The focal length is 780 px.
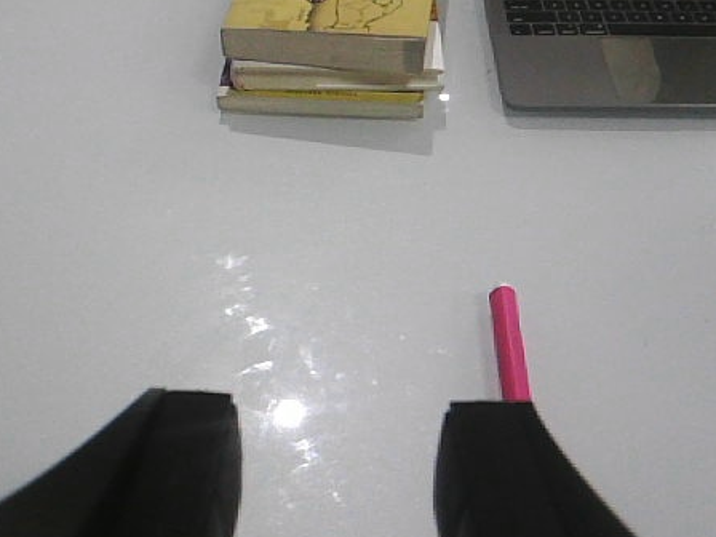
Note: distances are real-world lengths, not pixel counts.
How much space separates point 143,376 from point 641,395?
0.275 m

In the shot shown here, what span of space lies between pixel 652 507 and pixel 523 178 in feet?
0.788

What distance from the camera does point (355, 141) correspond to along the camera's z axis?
1.867ft

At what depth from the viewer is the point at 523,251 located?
50.2 cm

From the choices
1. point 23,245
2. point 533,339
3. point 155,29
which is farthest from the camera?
point 155,29

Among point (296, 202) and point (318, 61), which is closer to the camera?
point (296, 202)

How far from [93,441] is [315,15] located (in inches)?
19.88

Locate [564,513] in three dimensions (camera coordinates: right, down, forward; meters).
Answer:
(0.023, 0.027, 0.089)

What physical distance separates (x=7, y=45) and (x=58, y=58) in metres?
0.048

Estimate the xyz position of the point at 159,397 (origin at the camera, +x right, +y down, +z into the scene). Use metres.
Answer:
(-0.028, 0.018, 0.112)

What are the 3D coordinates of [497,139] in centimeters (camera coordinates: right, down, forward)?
(10.2, -9.4, 57.3)

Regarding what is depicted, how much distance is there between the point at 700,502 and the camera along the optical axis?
39.5 centimetres

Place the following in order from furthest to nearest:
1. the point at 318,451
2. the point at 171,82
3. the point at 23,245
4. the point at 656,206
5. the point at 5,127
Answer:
the point at 171,82 → the point at 5,127 → the point at 656,206 → the point at 23,245 → the point at 318,451

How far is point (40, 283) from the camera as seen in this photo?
0.476 meters

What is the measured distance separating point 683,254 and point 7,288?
420 millimetres

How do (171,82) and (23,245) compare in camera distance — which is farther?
(171,82)

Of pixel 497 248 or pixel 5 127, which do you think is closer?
pixel 497 248

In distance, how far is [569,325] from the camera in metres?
0.465

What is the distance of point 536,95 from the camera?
1.950ft

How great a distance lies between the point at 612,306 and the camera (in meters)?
0.475

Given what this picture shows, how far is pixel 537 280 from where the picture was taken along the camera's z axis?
19.18 inches

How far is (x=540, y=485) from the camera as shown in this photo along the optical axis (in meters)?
0.093

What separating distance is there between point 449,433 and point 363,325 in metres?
0.356
